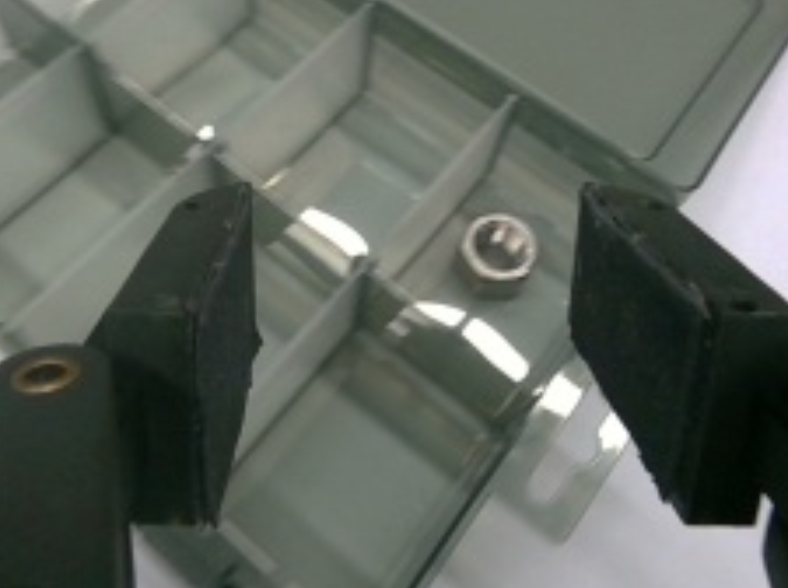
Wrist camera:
What would you say the width of the nut at x=499, y=243 is? Give it in cm. No need to be exact. Spell it out. Answer: Two centimetres.
What's the camera depth reading for the nut at x=499, y=243? Give it in cm. No need to be exact. Spell it out. Answer: Twenty-one centimetres.
